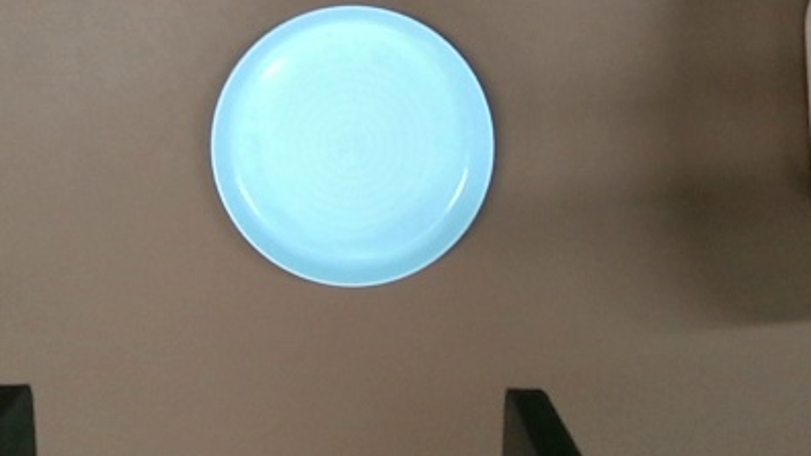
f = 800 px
Prompt: How far is the blue plate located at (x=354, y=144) displaced sideways from the gripper fingers? No need to be exact. Write numbers in words.
Response: right by thirty-four millimetres

Prompt: As the gripper's camera sees it, which way, up or down, to aim at the blue plate?
Response: up

Prompt: How much more forward travel do the fingers need to be level with the blue plate? No need to be exact. Write numbers in words.
Response: three hundred seventy-five millimetres

